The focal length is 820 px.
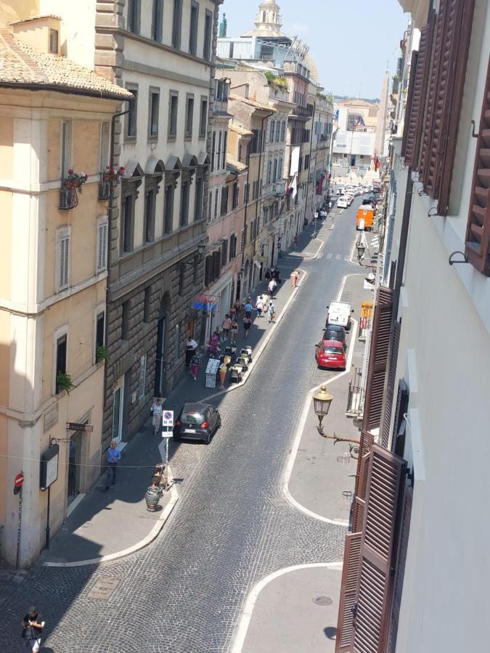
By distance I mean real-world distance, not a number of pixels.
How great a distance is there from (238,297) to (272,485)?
99.5 ft

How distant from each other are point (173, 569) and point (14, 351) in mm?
7316

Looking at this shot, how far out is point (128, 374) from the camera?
3047 cm

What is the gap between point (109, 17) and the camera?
25.0 metres

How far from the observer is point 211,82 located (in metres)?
38.4

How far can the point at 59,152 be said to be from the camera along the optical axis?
70.4 ft

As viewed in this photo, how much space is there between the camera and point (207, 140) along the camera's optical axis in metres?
39.1

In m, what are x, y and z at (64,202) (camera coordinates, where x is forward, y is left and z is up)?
(21.84, 4.84, 3.33)

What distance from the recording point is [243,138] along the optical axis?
52.9 m

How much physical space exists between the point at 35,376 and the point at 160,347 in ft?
47.8

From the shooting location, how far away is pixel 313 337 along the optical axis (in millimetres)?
50188

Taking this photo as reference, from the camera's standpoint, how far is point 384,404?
12992 mm

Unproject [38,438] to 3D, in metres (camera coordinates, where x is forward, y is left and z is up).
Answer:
(21.72, 5.49, -2.99)

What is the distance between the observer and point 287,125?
244 ft

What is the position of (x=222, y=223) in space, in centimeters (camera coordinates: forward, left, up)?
(4819, 133, 611)

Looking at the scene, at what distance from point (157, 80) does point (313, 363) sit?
19162mm

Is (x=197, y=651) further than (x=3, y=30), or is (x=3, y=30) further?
(x=3, y=30)

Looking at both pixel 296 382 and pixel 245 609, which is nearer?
pixel 245 609

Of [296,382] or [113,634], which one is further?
[296,382]

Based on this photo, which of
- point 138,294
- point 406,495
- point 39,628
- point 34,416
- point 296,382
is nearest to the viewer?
point 406,495

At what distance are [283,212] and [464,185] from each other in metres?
74.6

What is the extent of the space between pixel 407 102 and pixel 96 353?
49.4 feet

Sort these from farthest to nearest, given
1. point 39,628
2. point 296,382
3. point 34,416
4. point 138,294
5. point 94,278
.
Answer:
point 296,382 → point 138,294 → point 94,278 → point 34,416 → point 39,628
